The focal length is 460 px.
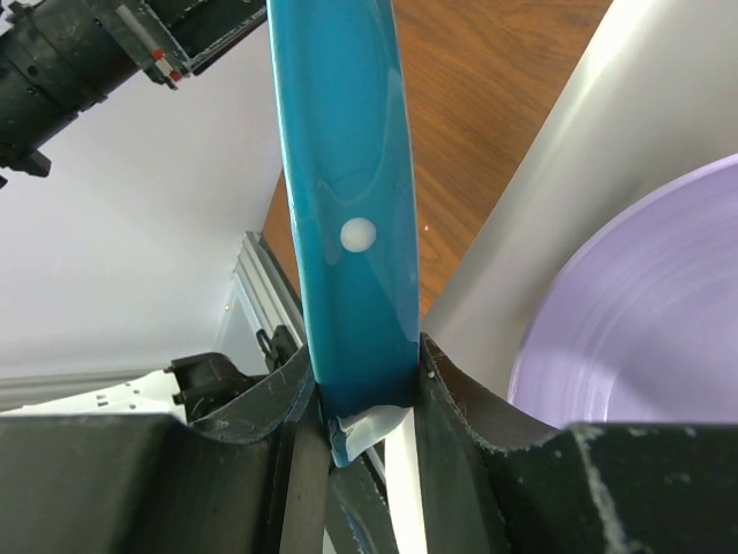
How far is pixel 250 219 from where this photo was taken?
2.325ft

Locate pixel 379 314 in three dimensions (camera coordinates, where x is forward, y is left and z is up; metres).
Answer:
(0.103, 0.000, -0.007)

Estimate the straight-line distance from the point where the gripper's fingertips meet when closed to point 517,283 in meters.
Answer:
0.066

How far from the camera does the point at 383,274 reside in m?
0.099

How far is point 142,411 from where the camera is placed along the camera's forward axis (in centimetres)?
41.9

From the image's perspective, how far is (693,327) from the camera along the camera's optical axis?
6.13 inches

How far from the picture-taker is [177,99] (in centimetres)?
55.3

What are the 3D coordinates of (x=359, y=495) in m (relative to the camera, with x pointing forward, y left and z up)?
(0.458, 0.019, -0.214)

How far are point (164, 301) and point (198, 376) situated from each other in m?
0.313

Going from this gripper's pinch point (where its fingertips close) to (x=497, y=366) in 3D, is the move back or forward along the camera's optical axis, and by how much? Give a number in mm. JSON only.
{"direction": "forward", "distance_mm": 56}

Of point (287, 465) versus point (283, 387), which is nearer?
point (287, 465)

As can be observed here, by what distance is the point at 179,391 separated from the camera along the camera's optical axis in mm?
446

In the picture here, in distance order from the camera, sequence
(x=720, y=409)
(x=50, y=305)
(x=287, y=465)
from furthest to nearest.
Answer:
(x=50, y=305)
(x=720, y=409)
(x=287, y=465)

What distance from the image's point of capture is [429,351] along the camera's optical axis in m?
0.118

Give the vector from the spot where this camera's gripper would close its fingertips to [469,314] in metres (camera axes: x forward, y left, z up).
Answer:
(0.033, -0.038, 0.006)

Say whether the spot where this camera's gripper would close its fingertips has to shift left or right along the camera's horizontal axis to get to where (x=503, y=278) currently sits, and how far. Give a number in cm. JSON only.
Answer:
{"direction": "right", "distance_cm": 5.0}

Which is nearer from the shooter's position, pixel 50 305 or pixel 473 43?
pixel 473 43

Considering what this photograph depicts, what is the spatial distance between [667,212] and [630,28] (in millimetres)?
60

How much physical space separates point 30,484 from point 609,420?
0.192m

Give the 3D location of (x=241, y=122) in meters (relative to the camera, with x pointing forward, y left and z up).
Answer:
(0.609, 0.184, 0.217)

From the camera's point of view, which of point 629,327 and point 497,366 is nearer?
point 629,327

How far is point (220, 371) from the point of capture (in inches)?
18.85

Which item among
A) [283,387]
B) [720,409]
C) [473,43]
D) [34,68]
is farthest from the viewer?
[473,43]

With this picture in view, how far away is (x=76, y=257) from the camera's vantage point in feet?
2.019

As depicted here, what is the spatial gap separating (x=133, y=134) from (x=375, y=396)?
0.576m

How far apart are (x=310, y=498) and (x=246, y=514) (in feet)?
0.101

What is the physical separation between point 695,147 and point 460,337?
11.0cm
